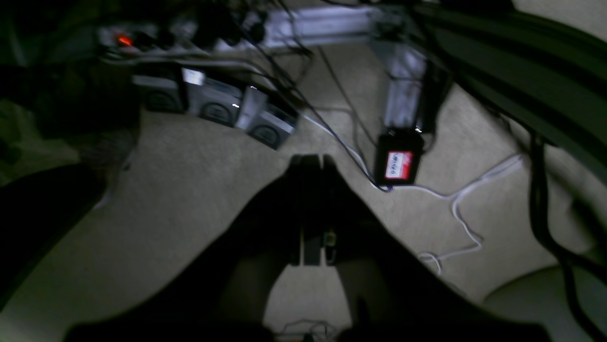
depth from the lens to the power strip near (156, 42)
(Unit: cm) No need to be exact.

About 46 centimeters.

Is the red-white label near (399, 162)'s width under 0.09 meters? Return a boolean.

true

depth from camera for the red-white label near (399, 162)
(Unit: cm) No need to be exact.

61 centimeters from the camera.

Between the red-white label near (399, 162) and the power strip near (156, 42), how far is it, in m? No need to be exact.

My estimate is 0.55 meters.

